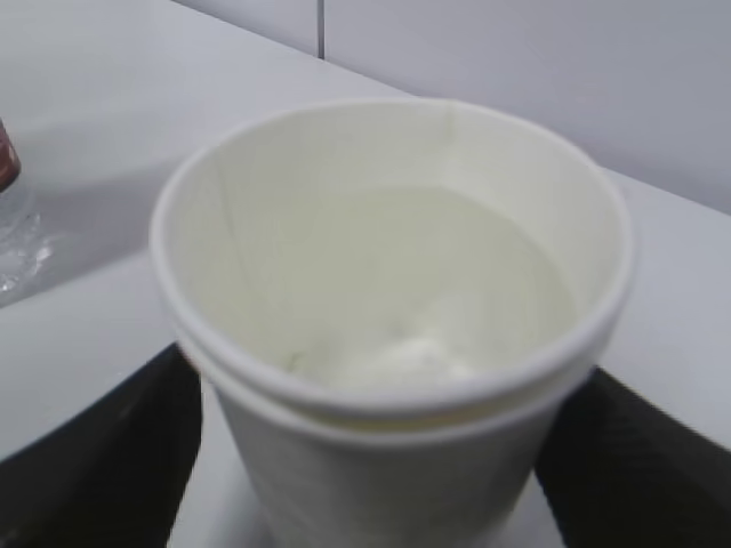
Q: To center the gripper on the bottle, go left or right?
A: left
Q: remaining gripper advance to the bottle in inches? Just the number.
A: 3.7
